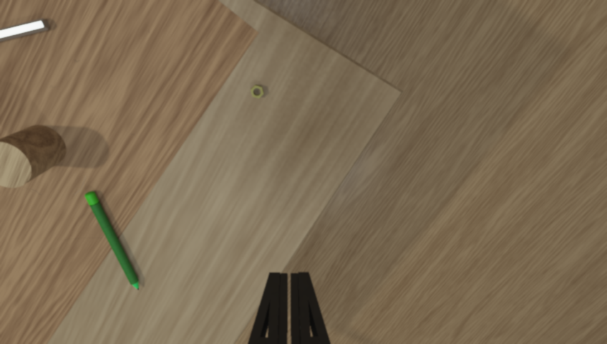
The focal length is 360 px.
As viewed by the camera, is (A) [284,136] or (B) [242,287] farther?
(B) [242,287]

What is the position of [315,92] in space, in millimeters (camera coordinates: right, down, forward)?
(10, -67, 306)

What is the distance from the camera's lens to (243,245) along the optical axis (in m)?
0.362

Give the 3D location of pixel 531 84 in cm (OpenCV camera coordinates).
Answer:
(66.3, -25.5, 105.5)

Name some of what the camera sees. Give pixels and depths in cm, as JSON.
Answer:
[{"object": "pen", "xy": [112, 238], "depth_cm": 34.4}, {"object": "nut", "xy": [255, 94], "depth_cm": 30.1}, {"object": "cylinder", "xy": [29, 155], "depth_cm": 27.4}]

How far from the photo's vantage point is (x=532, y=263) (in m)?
1.304

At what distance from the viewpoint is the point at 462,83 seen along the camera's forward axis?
1.047 m

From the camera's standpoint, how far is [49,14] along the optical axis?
0.276 meters

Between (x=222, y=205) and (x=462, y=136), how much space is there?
0.961m

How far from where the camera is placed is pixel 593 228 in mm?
1256

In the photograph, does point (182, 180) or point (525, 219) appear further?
point (525, 219)

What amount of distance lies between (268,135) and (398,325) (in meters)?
1.304

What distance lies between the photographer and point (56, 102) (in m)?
0.302

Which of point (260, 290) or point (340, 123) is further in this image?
point (260, 290)

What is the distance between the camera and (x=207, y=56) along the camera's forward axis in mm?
292

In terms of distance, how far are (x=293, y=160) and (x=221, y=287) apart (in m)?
0.161

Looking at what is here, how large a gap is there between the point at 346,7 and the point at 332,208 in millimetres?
599

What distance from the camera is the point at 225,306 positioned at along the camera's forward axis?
0.391 meters
